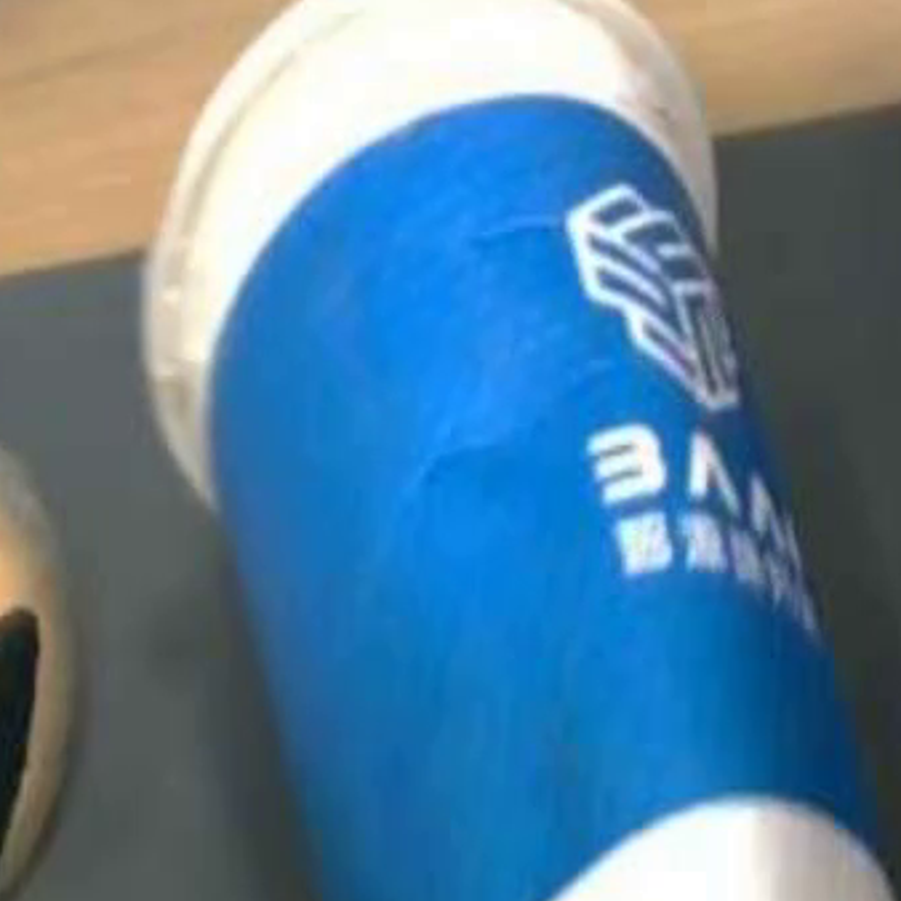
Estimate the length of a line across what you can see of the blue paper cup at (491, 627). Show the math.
Physical span ~ 6.6 cm
Opposite edges: (266, 684), (801, 550)
Apparent span = sqrt((801 - 266)**2 + (684 - 550)**2) = 552 px
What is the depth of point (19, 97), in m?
0.422
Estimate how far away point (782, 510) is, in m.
0.157
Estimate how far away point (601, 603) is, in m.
0.136
